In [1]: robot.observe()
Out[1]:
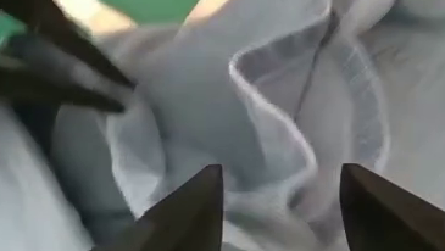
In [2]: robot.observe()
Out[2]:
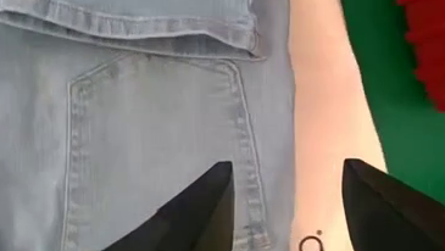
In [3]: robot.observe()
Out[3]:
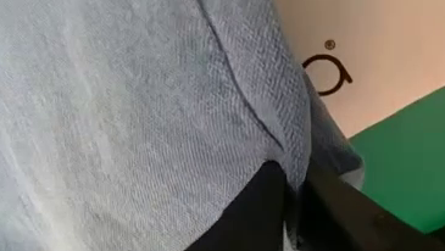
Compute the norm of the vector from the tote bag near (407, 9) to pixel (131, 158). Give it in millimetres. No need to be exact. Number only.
124
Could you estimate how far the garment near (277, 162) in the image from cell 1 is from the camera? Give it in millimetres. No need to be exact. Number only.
219
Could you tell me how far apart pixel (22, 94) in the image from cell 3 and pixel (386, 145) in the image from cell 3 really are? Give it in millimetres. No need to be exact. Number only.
158
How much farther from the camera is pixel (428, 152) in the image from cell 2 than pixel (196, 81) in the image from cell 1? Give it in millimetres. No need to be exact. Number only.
97
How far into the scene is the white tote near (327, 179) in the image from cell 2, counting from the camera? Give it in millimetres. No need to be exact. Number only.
331
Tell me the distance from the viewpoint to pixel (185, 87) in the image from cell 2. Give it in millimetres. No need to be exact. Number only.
288
